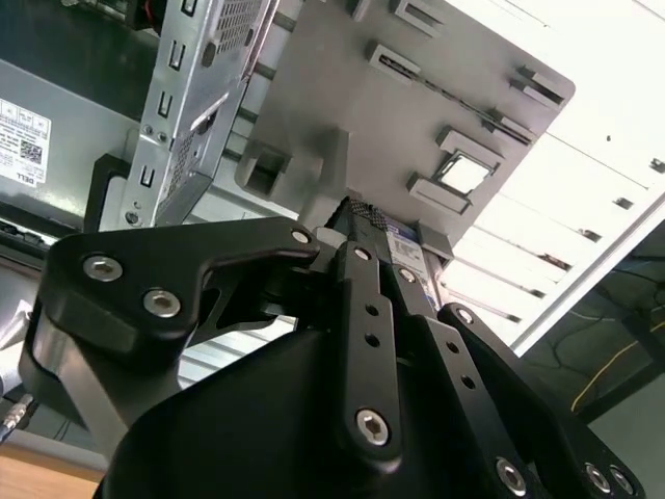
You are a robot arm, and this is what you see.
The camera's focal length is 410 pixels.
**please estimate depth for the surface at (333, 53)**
0.316 m.

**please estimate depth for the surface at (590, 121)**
0.341 m.

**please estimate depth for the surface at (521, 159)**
0.353 m.

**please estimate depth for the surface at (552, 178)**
0.369 m.

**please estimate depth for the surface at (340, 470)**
0.062 m.

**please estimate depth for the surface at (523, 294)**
0.439 m.

